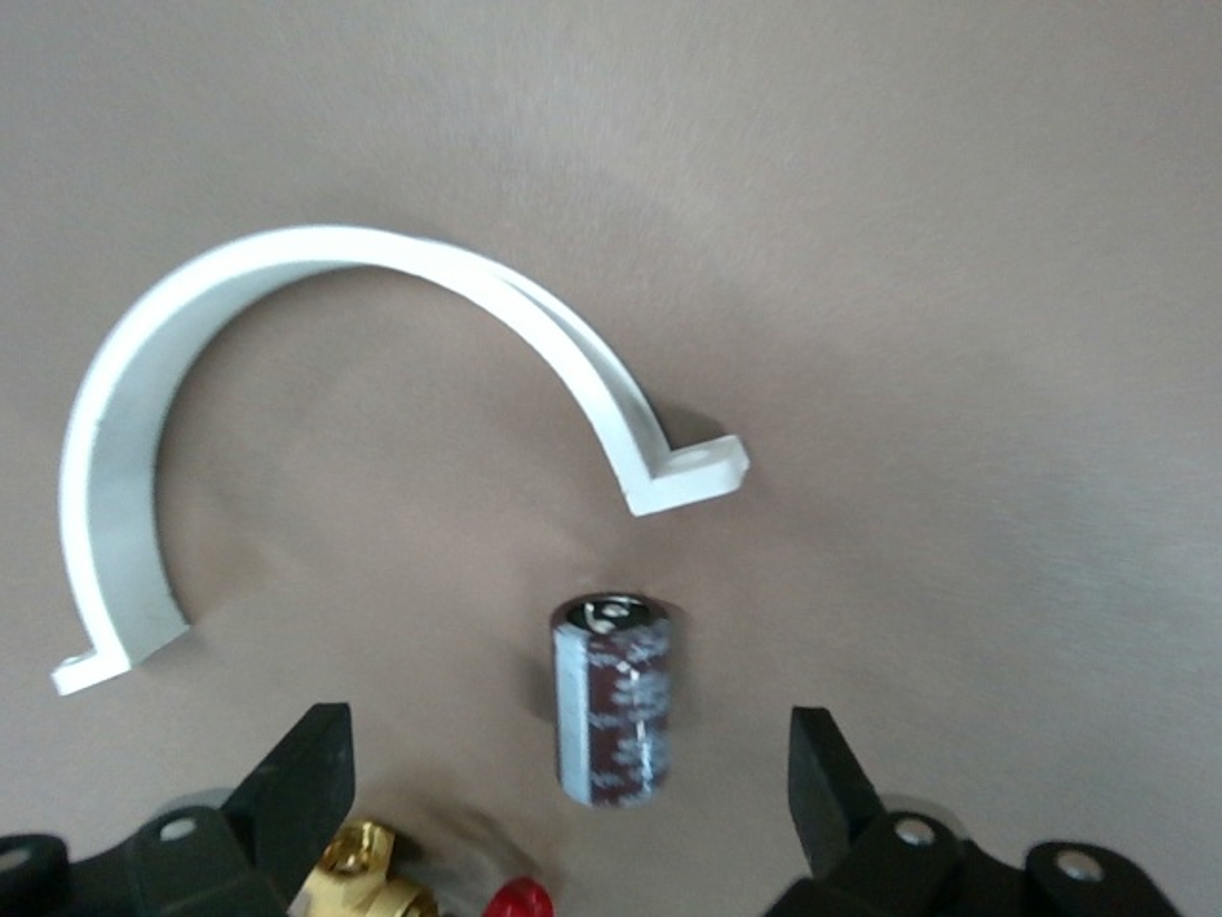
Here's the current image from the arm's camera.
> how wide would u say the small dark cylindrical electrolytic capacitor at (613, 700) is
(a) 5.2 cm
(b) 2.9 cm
b
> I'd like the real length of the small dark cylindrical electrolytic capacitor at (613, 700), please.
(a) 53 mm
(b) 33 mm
a
